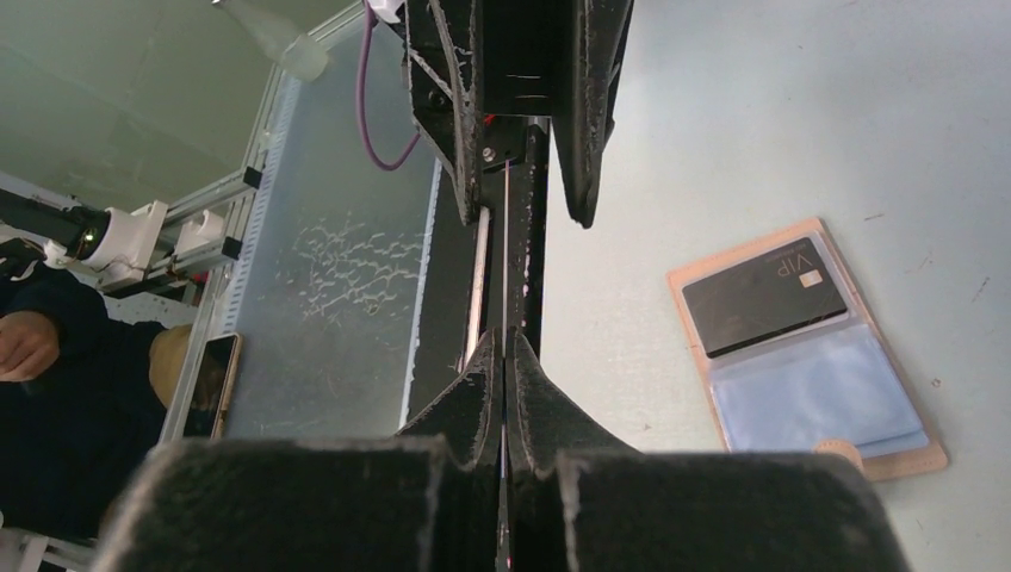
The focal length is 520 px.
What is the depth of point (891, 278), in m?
0.30
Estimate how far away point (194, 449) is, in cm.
3.4
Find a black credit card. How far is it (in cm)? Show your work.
Position in the image: (767, 297)
Opposite edges: (748, 260), (777, 335)
Apparent span = √((777 - 748)² + (335 - 260)²) = 80 px
Real span ≈ 5.2 cm
Depth = focal length · real span / apparent span = 520 · 5.2 / 80 = 33.8 cm
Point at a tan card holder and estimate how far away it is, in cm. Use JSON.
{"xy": [924, 459], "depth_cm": 26.3}
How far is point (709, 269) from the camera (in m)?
0.36
